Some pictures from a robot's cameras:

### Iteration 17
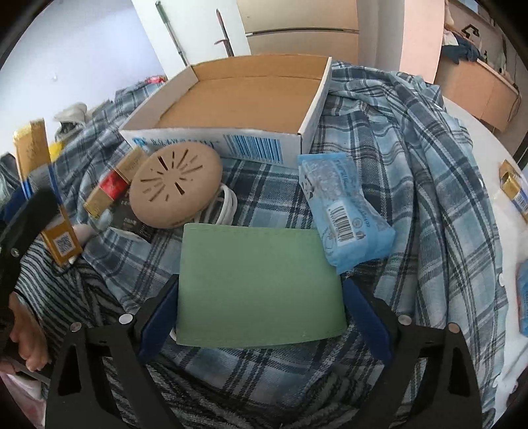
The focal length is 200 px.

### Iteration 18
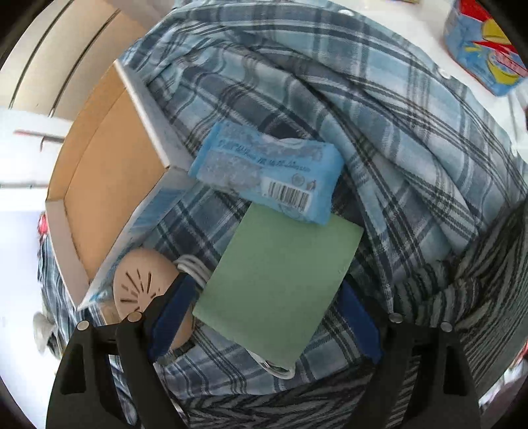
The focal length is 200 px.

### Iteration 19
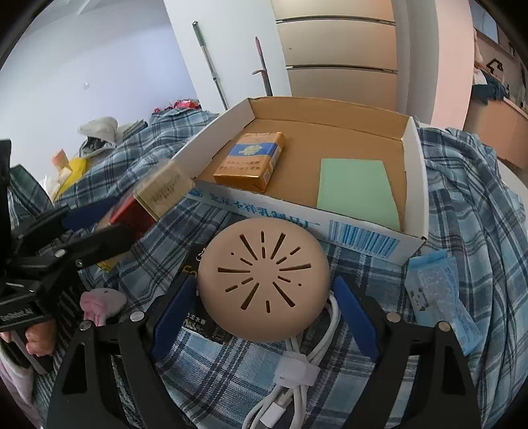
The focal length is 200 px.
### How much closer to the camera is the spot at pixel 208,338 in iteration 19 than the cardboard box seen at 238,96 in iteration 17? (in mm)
134 mm

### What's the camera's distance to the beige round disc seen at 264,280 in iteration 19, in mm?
111 mm

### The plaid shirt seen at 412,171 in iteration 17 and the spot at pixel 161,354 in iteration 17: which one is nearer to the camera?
the spot at pixel 161,354 in iteration 17

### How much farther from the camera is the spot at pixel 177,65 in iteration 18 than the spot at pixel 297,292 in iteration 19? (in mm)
35 mm

